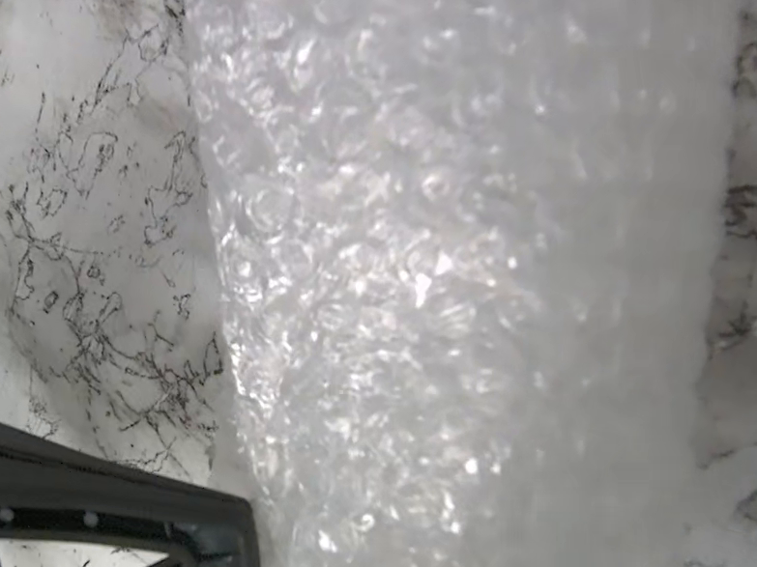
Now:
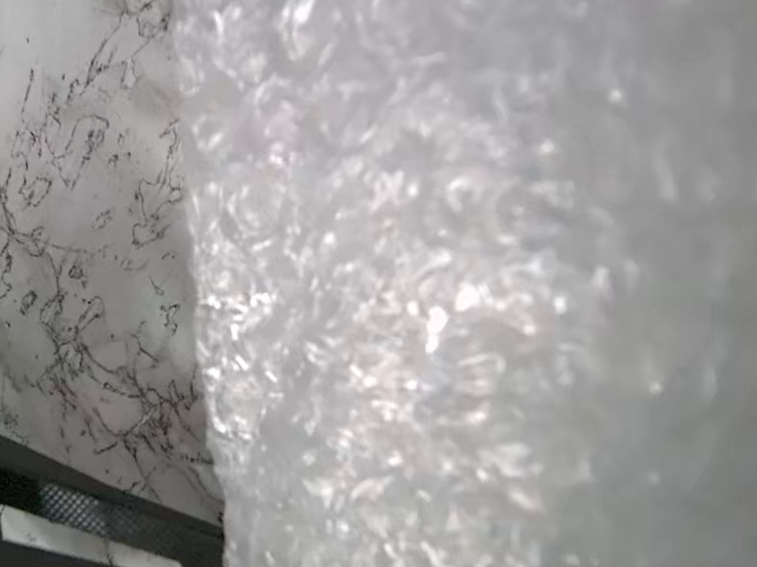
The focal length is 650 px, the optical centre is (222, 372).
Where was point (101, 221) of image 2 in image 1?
[116, 225]
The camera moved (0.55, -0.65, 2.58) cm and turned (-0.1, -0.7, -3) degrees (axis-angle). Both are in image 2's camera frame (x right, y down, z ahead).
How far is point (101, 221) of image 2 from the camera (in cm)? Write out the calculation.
In image 1: (116, 225)
Lens distortion: small, but non-square pixels can throw off triangulation
Depth ≈ 20.1 cm
